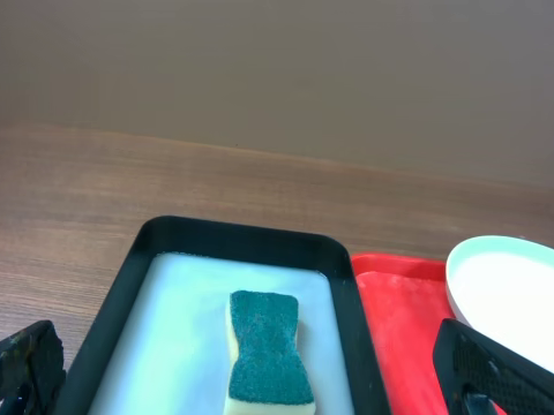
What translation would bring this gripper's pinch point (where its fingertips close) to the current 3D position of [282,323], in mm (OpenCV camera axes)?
(12, 50, 178)

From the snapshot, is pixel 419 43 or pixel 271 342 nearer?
pixel 271 342

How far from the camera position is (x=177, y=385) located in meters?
0.246

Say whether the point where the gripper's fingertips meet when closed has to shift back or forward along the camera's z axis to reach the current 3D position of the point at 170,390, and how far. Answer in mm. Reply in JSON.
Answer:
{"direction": "forward", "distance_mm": 148}

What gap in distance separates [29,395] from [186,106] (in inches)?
21.15

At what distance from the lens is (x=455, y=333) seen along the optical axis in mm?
90

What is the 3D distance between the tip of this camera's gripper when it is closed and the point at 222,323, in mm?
213

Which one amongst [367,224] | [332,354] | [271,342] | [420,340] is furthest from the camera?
[367,224]

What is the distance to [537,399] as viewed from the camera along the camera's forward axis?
0.066m

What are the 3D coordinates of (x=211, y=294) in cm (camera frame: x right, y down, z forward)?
(-5.7, 7.5, 32.1)

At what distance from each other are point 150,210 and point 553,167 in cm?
63.7

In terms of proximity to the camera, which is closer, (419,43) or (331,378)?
(331,378)

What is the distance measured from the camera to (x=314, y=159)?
612 mm

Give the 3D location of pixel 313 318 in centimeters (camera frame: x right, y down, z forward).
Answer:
(3.0, 9.3, 31.6)

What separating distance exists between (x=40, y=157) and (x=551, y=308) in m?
0.619

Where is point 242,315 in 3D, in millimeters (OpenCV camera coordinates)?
(-25, 79, 272)

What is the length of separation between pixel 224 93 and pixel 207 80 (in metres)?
0.032

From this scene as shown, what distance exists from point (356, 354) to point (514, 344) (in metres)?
0.155

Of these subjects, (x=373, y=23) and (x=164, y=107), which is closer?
(x=373, y=23)

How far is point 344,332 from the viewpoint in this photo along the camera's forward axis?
30.0cm

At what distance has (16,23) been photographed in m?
0.500

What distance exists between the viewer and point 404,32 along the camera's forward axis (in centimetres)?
52.3

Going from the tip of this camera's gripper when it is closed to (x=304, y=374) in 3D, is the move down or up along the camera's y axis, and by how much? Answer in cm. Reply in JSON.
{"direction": "down", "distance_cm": 7.3}

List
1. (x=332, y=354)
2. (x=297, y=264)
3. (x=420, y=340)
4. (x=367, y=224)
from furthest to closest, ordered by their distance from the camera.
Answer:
(x=367, y=224) → (x=297, y=264) → (x=420, y=340) → (x=332, y=354)

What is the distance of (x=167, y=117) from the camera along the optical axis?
58.0 centimetres

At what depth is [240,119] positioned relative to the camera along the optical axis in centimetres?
58.5

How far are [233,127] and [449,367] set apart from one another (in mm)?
537
